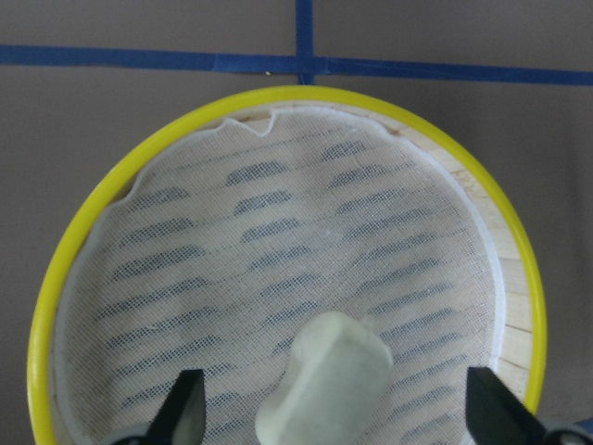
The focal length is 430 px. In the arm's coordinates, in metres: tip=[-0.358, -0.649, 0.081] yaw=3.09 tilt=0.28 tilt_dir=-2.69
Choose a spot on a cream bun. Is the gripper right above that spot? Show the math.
Cream bun: pixel (324, 370)
Where the gripper would land: (299, 345)
Gap right in the image ~ 0.011 m
Gap up in the image ~ -0.010 m
Image right, in the arm's axes = (cos(yaw), sin(yaw)) = (cos(3.09), sin(3.09)) = (-0.999, 0.052)
Image up, in the arm's axes = (-sin(yaw), cos(yaw)) = (-0.052, -0.999)
Move = gap right * image right + gap up * image up = 0.011 * (-0.999, 0.052) + (-0.010) * (-0.052, -0.999) = (-0.010, 0.011) m
Goal = tip + move = (-0.358, -0.649) + (-0.010, 0.011) = (-0.368, -0.638) m
Length of the move = sqrt((-0.010)**2 + 0.011**2) = 0.015 m
Lined up (within 0.02 m)? 0.015 < 0.02, so yes
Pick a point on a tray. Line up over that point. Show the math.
Tray: pixel (296, 93)
Where the gripper would land: (299, 345)
Gap right in the image ~ -0.008 m
Gap up in the image ~ 0.114 m
Image right, in the arm's axes = (cos(yaw), sin(yaw)) = (cos(3.09), sin(3.09)) = (-0.999, 0.052)
Image up, in the arm's axes = (-sin(yaw), cos(yaw)) = (-0.052, -0.999)
Move = gap right * image right + gap up * image up = -0.008 * (-0.999, 0.052) + 0.114 * (-0.052, -0.999) = (0.002, -0.114) m
Goal = tip + move = (-0.358, -0.649) + (0.002, -0.114) = (-0.356, -0.763) m
Length of the move = sqrt(0.002**2 + (-0.114)**2) = 0.114 m
Lined up to begin with (within 0.02 m)? 0.114 >= 0.02, so no
